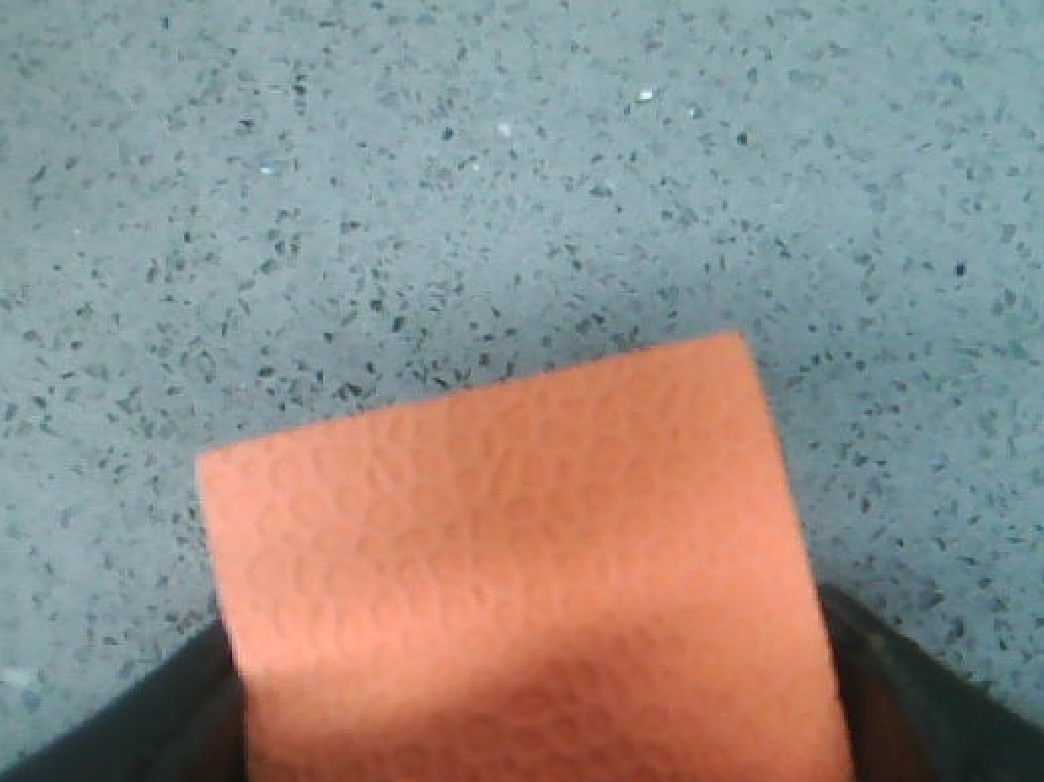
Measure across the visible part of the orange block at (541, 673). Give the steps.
Actual size ≈ 5.6 cm
Endpoints: (246, 720), (823, 629)
Size in pixels = sqrt((823 - 246)^2 + (720 - 629)^2) = 584 px
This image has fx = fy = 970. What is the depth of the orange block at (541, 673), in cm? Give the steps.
Depth = focal length * actual size / size in pixels = 970 * 5.6 / 584 = 9.3 cm
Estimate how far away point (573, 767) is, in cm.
9.1
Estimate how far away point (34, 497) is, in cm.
16.1
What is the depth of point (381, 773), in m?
0.090
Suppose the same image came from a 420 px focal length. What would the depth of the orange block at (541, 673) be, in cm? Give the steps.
Depth = focal length * actual size / size in pixels = 420 * 5.6 / 584 = 4.0 cm
